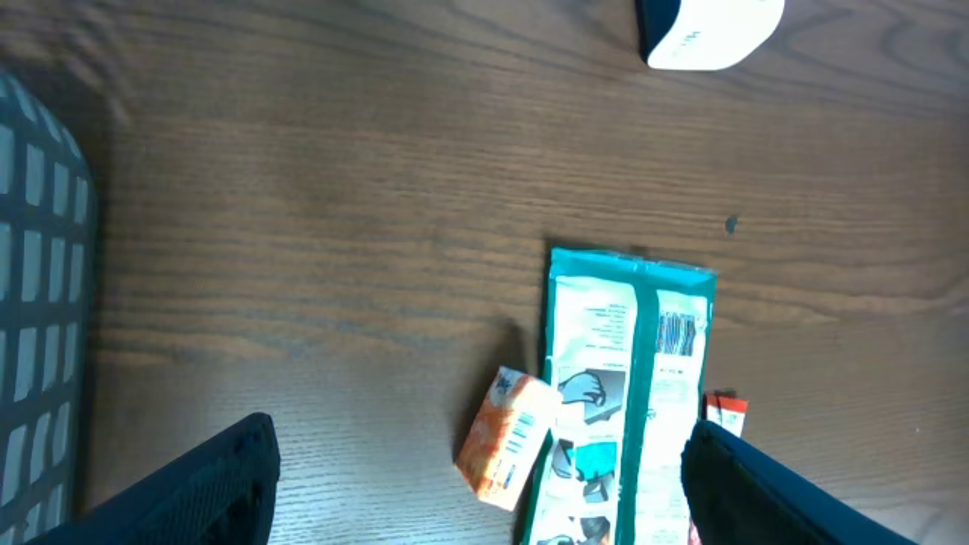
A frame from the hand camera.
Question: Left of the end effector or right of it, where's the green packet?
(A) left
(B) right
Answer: B

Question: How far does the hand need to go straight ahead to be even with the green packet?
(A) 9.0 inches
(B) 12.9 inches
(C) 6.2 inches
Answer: A

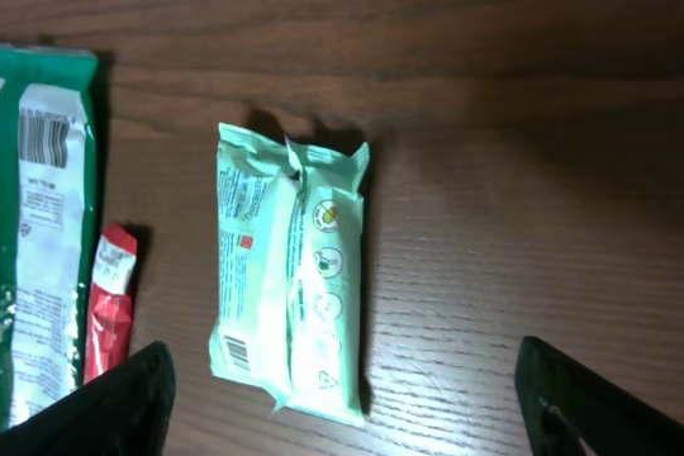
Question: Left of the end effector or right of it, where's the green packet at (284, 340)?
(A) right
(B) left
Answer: B

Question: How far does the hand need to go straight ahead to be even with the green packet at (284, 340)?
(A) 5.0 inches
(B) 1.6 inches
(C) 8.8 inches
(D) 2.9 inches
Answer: D

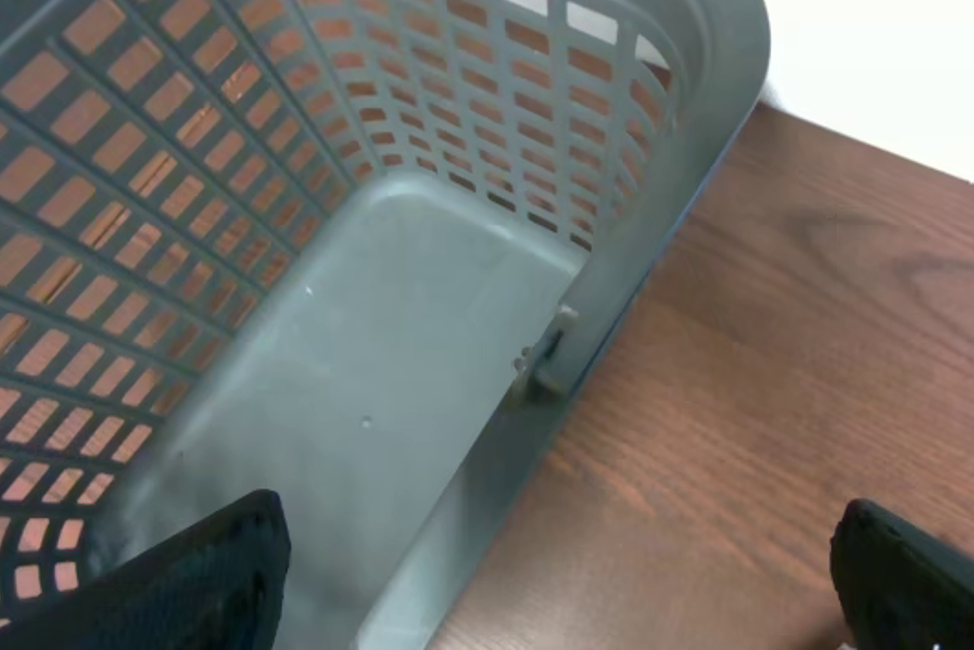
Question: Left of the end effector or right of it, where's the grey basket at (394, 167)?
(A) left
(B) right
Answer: A

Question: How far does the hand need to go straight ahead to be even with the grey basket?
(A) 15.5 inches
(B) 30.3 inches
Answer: A

